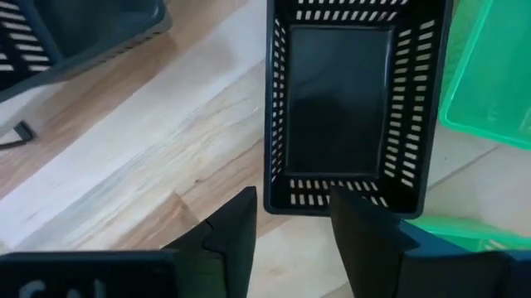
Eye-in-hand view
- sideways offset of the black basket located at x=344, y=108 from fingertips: right 0.054 m
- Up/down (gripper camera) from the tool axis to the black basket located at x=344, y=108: up
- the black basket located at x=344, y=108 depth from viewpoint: 0.227 m
